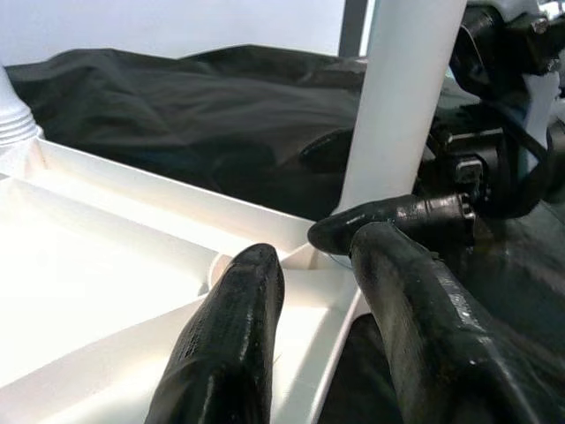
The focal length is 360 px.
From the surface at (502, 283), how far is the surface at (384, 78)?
around 15.6 centimeters
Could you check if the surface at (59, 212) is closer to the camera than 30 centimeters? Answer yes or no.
yes
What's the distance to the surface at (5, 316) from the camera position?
around 17.8 centimeters
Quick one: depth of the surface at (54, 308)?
around 18.4 centimeters
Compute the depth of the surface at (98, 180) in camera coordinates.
around 27.2 centimeters
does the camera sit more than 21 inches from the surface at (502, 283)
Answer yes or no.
no
